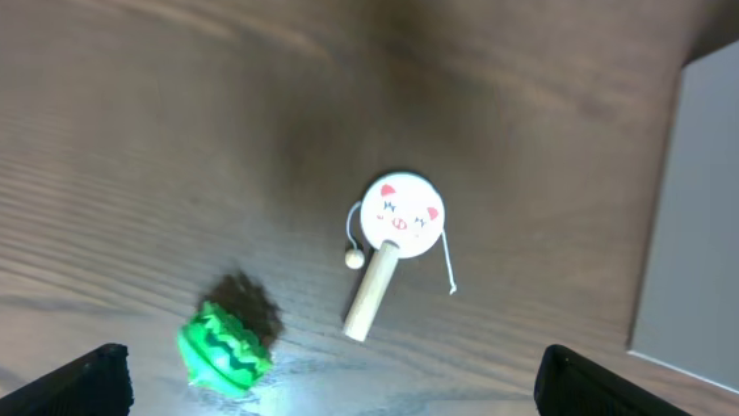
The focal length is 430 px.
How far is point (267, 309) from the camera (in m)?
0.261
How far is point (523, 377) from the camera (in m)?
0.262
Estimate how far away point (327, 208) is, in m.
0.265
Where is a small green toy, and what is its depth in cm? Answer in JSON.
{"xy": [223, 352], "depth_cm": 21.3}
